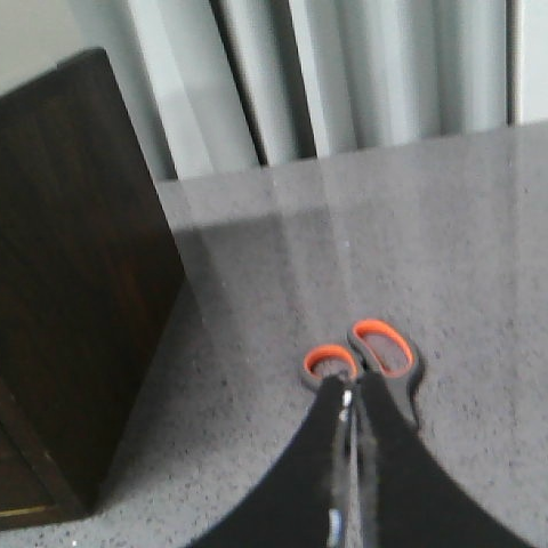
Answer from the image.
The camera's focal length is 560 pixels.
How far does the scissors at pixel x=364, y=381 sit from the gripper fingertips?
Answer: 1.2 cm.
